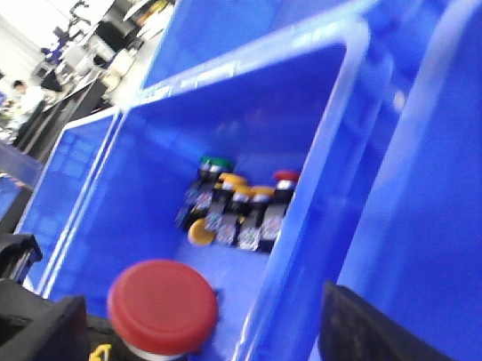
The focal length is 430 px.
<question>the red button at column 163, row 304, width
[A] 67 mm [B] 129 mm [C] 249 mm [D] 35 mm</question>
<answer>[D]</answer>
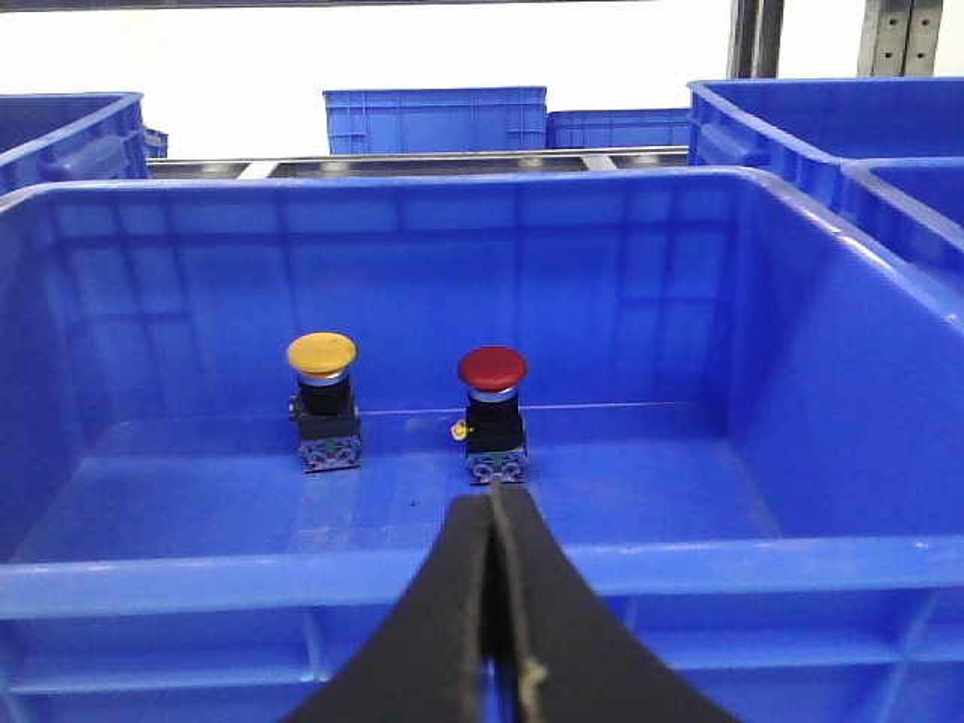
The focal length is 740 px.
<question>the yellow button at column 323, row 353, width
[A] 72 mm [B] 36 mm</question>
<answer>[B]</answer>
